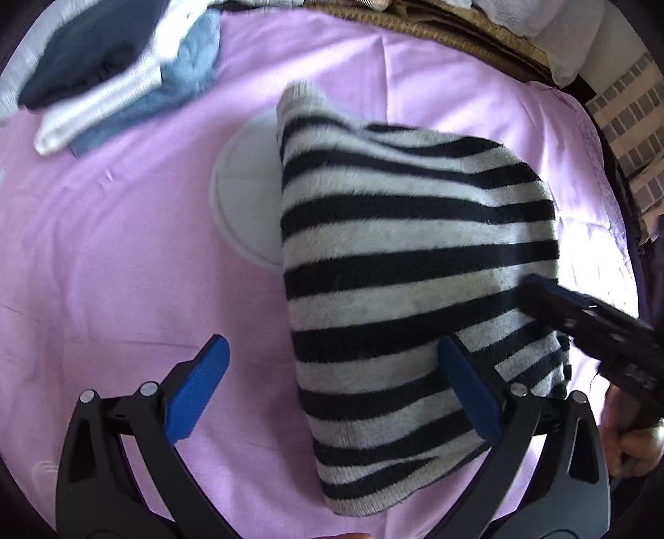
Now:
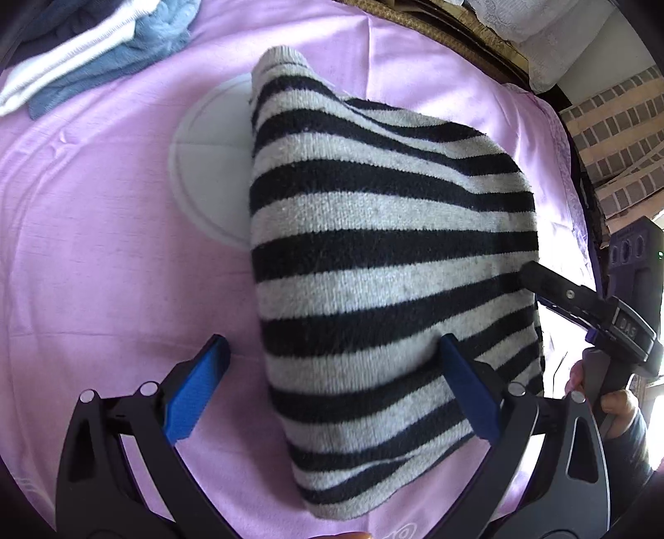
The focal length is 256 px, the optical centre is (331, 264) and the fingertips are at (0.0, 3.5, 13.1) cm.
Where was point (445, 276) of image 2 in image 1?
[458, 290]
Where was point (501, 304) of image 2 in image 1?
[520, 314]
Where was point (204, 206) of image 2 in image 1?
[243, 233]
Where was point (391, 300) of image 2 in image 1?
[404, 313]
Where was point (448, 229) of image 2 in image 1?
[461, 245]
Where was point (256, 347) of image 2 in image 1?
[288, 355]
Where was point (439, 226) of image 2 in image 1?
[451, 244]
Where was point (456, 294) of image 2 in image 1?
[470, 306]
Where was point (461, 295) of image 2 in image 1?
[477, 307]
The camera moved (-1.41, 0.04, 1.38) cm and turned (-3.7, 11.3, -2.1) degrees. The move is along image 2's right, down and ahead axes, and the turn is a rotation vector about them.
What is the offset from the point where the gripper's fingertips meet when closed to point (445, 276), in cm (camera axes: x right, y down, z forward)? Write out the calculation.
Match in image 1: (458, 290)
Lens distortion: too large to triangulate
Depth by eye ≈ 11.4 cm
Right of the camera ≈ 5.5 cm
Down from the camera ≈ 0.6 cm
Offset = (right, down, depth) − fingertips = (5.5, 0.6, 11.4) − (0.0, 3.5, 13.1) = (5.5, -2.9, -1.7) cm
Would closing now pinch that exact spot? no
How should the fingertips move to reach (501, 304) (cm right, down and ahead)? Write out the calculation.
Match in image 1: (520, 314)
Lens distortion: too large to triangulate
Depth by eye ≈ 13.7 cm
Right of the camera ≈ 11.0 cm
Down from the camera ≈ 2.6 cm
Offset = (right, down, depth) − fingertips = (11.0, 2.6, 13.7) − (0.0, 3.5, 13.1) = (11.0, -0.9, 0.6) cm
Would closing now pinch that exact spot? no
